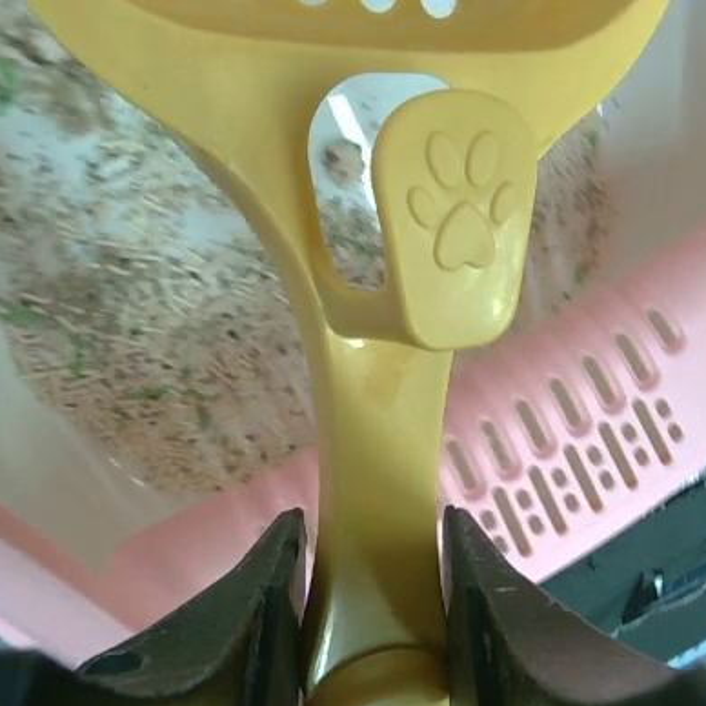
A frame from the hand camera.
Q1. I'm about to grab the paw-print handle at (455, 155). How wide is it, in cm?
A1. 1.9 cm

